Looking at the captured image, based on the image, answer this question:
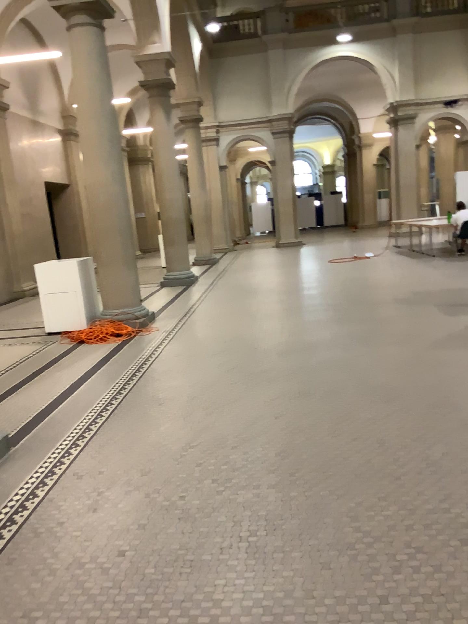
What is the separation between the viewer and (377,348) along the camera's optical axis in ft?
16.4

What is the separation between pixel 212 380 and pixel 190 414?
0.73 m

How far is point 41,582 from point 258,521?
981 mm

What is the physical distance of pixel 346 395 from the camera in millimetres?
3945

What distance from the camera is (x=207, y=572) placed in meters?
2.15

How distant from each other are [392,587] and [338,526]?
42 cm

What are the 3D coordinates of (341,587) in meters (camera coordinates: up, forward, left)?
(-1.09, 2.00, -0.42)

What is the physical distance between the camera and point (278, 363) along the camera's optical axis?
191 inches

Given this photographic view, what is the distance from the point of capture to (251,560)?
2.20m

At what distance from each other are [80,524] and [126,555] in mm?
388

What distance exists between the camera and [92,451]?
11.0 ft

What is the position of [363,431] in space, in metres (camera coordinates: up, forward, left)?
(-0.81, 3.31, -0.83)

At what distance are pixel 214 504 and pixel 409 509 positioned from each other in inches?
37.4

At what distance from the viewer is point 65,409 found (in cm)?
414

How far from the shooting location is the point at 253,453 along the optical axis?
124 inches

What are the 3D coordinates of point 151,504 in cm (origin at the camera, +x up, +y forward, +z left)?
(-104, 269, 43)

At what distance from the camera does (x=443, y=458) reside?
9.46ft
